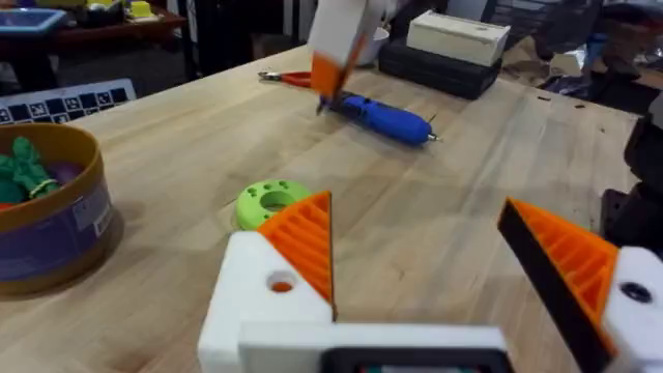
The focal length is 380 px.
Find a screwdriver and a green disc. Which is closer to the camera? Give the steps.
Screwdriver: pixel (387, 119), depth ≈ 58.6 cm
Green disc: pixel (270, 195), depth ≈ 43.5 cm
Comparison: 43.5 < 58.6
Closer: green disc
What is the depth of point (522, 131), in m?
0.667
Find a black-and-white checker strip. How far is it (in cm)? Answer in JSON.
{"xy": [58, 105], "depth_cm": 135.7}
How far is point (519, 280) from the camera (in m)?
0.383
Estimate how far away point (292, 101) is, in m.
0.693
